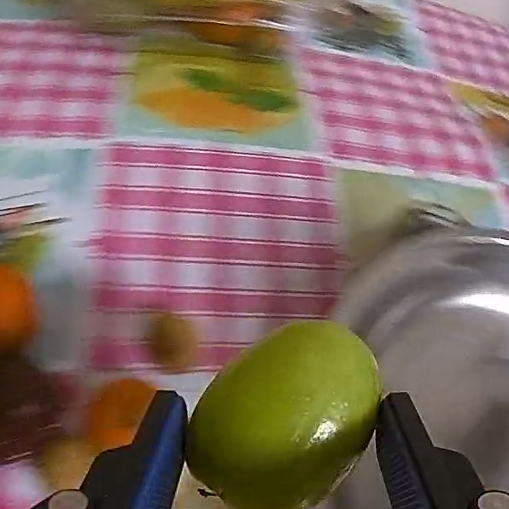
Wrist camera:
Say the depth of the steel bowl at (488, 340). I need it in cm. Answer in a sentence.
The distance from the camera to the steel bowl at (488, 340) is 26.6cm.

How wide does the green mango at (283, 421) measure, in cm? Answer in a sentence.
To grasp the green mango at (283, 421), the gripper must open about 4.8cm.

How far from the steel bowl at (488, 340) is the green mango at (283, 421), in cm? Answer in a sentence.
A string stretched from the green mango at (283, 421) to the steel bowl at (488, 340) would measure 20.0cm.

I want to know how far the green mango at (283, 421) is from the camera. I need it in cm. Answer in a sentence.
The camera is separated from the green mango at (283, 421) by 10.1cm.

